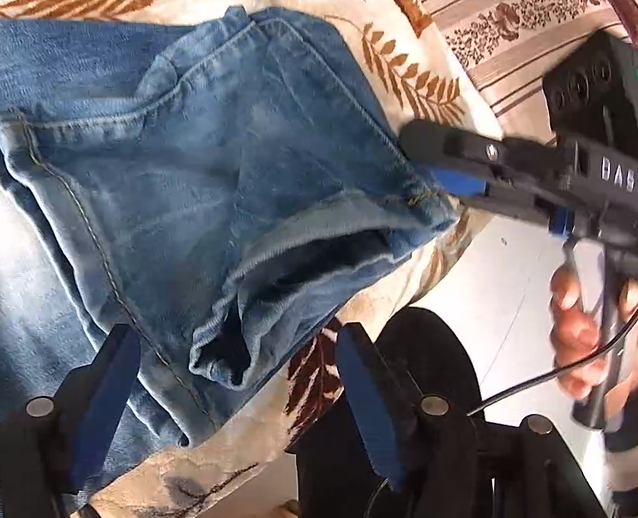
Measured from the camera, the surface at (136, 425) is 13 cm away.
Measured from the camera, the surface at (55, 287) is 13 cm away.
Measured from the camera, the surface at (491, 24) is 44 cm away.
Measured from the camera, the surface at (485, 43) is 45 cm away.
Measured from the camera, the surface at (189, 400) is 14 cm away.
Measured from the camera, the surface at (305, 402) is 21 cm away.
